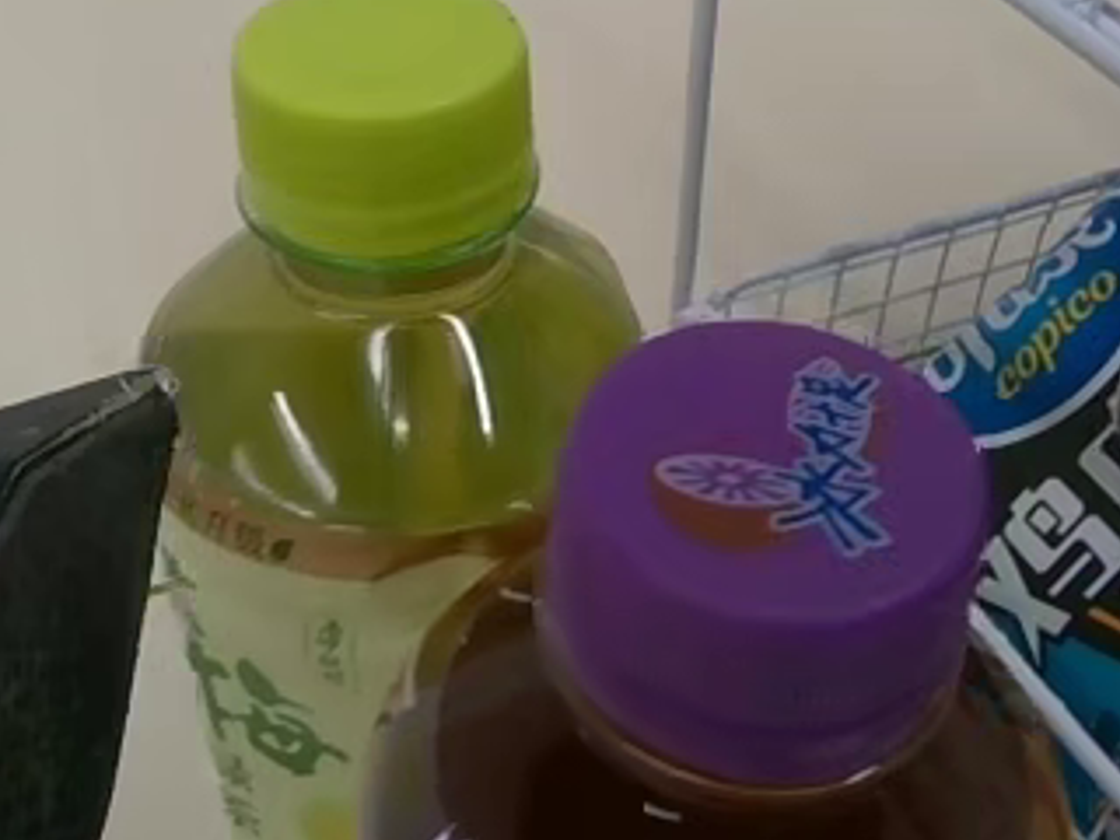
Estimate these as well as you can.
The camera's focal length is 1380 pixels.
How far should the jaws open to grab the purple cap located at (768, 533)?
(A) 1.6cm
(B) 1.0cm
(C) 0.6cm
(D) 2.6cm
D
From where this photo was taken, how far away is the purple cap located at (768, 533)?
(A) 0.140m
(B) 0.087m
B
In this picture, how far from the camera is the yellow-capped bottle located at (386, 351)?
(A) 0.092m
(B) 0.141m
B
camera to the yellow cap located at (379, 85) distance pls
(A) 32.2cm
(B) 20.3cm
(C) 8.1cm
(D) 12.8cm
D
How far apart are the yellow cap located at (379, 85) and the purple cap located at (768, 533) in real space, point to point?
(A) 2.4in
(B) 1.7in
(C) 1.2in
A
